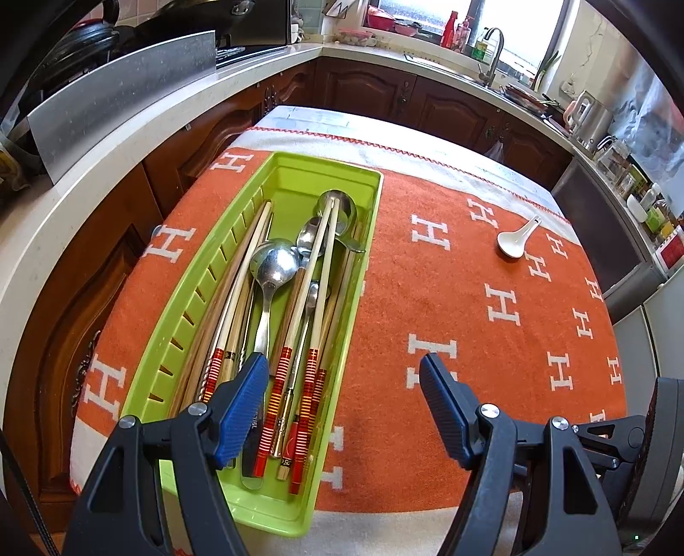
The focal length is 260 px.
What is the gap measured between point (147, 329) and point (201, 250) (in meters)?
0.085

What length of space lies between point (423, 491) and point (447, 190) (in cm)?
35.8

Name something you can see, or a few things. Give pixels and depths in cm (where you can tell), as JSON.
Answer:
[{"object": "pale L-shaped counter", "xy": [107, 140]}, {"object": "green tray", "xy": [294, 171], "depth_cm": 25.9}, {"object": "white ceramic spoon", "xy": [512, 244], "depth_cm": 28.8}]

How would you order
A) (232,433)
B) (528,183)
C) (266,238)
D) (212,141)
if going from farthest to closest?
(528,183) → (212,141) → (266,238) → (232,433)

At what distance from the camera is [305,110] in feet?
1.424

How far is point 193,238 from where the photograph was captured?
0.225 m

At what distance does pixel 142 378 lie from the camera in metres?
0.116

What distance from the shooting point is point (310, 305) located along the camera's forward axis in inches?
7.75

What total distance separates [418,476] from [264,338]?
5.87 inches

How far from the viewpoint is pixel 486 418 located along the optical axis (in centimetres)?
6.8

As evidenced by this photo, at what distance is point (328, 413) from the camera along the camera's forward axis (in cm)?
12.4

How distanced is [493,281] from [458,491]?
8.40 inches

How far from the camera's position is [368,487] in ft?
0.460

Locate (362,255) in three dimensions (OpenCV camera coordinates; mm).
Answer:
(16, -25, 186)

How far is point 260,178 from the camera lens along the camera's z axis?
229 mm

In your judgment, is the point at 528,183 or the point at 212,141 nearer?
the point at 212,141

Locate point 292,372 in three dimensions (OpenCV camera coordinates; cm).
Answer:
(-3.2, 5.5, 17.0)

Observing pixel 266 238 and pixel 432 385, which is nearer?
pixel 432 385
